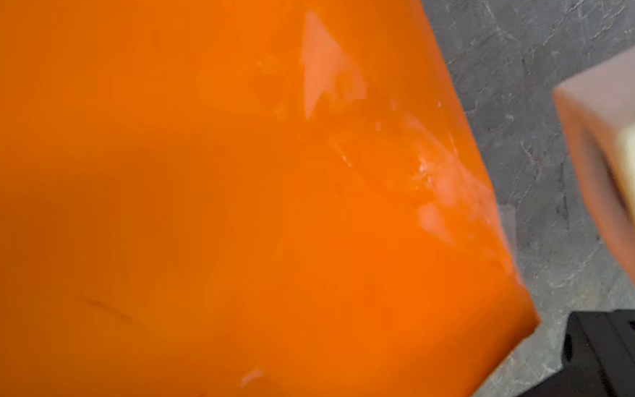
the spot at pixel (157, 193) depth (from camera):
0.07 metres
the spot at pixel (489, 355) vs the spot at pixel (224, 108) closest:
The spot at pixel (224, 108)
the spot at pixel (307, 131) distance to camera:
0.08 metres
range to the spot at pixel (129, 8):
0.07 metres
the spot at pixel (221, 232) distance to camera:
0.08 metres
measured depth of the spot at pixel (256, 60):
0.08 metres
